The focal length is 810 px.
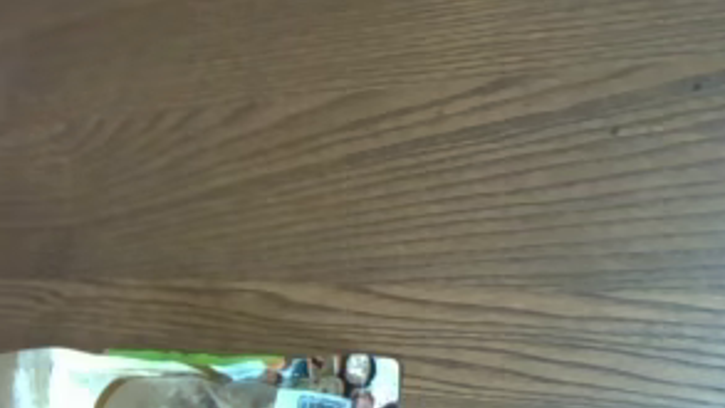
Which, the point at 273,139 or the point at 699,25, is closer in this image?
the point at 699,25

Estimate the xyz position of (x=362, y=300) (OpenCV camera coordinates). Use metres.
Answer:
(0.001, 0.055, 0.457)

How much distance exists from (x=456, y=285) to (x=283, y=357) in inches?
4.64

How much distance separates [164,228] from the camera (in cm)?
56.5

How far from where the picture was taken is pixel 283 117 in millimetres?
533

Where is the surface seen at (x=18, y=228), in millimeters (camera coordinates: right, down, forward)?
(-253, 22, 652)

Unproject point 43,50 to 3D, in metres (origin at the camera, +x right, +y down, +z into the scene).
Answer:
(-0.247, -0.118, 0.701)

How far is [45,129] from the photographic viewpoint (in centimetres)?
66.9

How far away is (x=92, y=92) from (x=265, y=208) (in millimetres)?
208

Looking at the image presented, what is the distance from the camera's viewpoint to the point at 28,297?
62.3 centimetres

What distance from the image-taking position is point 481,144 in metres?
0.44

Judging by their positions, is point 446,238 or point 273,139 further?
point 273,139

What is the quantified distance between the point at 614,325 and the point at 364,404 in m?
0.14

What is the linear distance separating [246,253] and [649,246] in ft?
0.83

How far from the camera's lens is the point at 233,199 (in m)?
0.54

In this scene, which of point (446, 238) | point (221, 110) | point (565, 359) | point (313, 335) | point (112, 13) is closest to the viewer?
point (565, 359)

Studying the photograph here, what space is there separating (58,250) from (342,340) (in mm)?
264

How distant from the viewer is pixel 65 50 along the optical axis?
684 mm

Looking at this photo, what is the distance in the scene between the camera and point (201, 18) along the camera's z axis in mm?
606

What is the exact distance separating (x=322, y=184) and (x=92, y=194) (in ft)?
0.67

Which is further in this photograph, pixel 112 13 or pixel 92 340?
pixel 112 13

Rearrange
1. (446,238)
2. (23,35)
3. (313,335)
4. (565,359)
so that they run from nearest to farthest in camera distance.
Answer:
(565,359) < (446,238) < (313,335) < (23,35)

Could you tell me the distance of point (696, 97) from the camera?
38.2 cm
